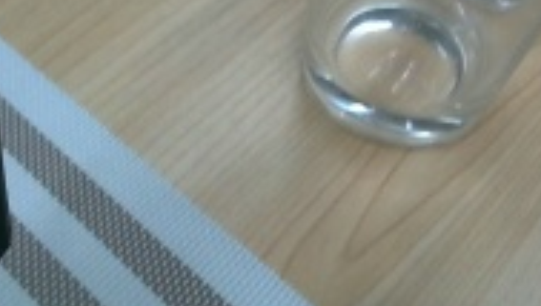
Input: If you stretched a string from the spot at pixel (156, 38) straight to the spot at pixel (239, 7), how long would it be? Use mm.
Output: 34 millimeters
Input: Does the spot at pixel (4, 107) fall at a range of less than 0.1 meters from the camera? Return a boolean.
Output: false
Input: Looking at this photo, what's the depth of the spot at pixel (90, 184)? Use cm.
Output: 19 centimeters
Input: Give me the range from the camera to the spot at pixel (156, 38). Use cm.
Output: 22 centimeters
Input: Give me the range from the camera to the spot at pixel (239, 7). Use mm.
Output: 227 millimeters
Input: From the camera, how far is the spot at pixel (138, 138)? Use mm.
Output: 195 millimeters
